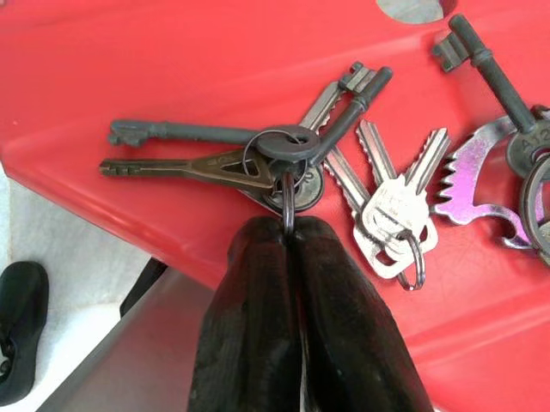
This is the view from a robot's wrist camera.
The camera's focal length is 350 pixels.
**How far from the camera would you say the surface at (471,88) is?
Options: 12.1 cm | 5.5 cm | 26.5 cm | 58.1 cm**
12.1 cm

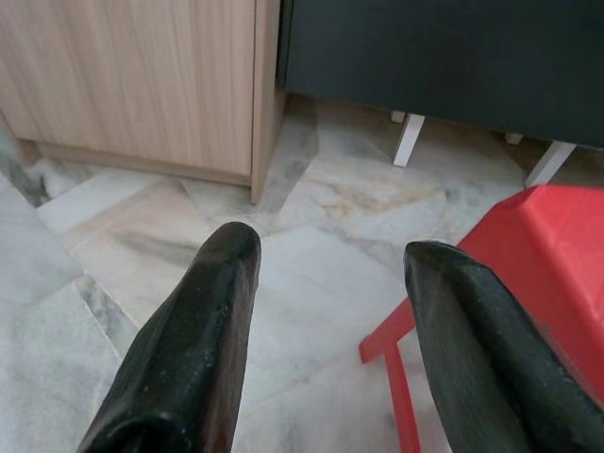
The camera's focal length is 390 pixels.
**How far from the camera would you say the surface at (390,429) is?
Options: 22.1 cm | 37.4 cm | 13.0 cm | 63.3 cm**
63.3 cm

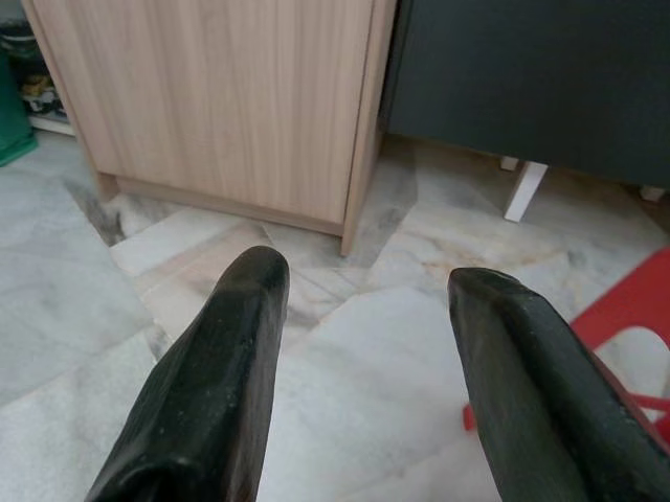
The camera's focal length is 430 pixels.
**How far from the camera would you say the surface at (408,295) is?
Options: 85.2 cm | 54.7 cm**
85.2 cm

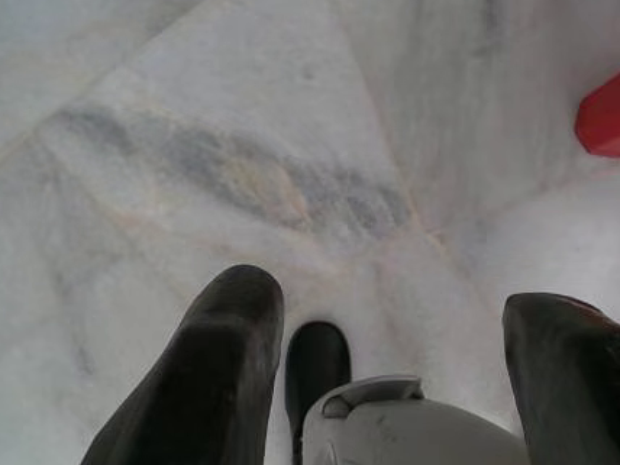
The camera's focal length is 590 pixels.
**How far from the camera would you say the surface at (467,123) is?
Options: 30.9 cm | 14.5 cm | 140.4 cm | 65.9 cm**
65.9 cm

